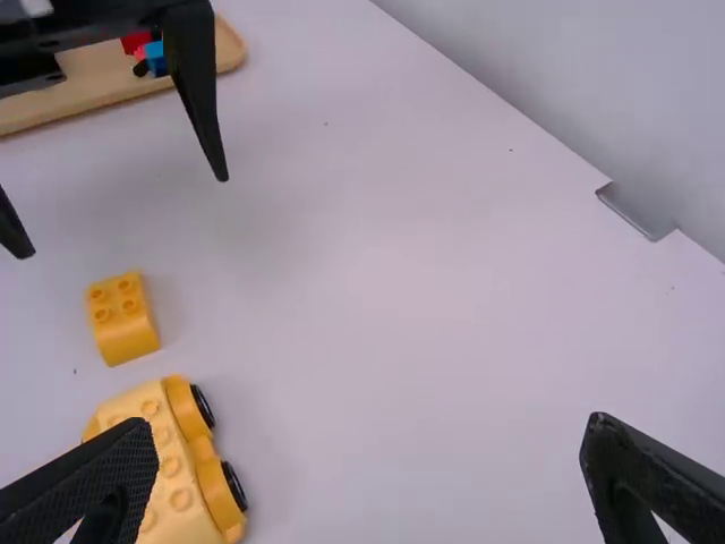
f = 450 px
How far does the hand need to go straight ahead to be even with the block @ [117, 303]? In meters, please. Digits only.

0.169

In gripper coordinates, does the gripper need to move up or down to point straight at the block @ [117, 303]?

down

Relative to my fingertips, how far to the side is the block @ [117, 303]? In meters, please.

left 0.155

